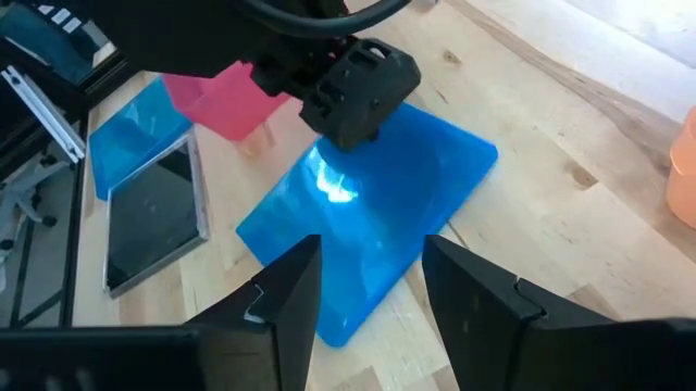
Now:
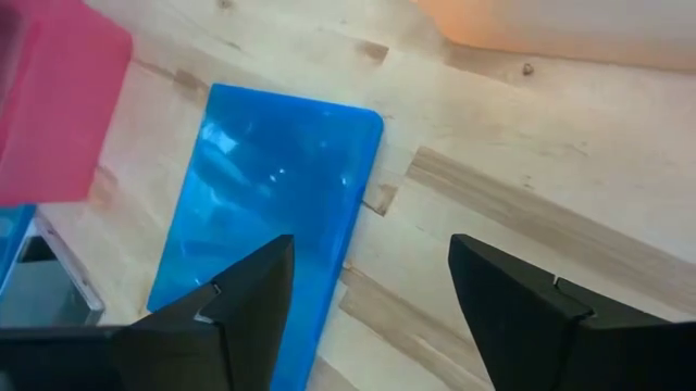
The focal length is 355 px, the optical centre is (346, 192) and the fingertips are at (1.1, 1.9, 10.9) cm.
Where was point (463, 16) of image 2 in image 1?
out of view
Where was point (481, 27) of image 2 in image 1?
out of view
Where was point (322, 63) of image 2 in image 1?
[522, 158]
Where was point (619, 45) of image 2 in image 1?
out of view
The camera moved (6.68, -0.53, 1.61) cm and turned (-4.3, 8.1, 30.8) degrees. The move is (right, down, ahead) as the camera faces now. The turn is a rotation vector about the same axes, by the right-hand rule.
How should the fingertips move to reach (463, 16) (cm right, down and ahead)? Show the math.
Same point in image 1: out of view, so can't triangulate
Depth by eye ~ 15.5 cm
Right of the camera = (x - centre x) * depth / focal length = (463 - 346) * 15.5 / 355 = 5.1 cm
Down from the camera = (y - centre y) * depth / focal length = (16 - 192) * 15.5 / 355 = -7.7 cm
From the fingertips = (right, down, depth) - fingertips = (5.1, -7.7, 15.5) - (1.1, 1.9, 10.9) = (4.0, -9.6, 4.6) cm
Is that point where the fingertips would close? no
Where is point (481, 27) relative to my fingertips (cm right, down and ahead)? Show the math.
Same point in image 1: out of view, so can't triangulate
Depth by eye ~ 15.9 cm
Right of the camera = (x - centre x) * depth / focal length = (481 - 346) * 15.9 / 355 = 6.0 cm
Down from the camera = (y - centre y) * depth / focal length = (27 - 192) * 15.9 / 355 = -7.4 cm
From the fingertips = (right, down, depth) - fingertips = (6.0, -7.4, 15.9) - (1.1, 1.9, 10.9) = (4.9, -9.3, 5.0) cm
Is that point where the fingertips would close? no
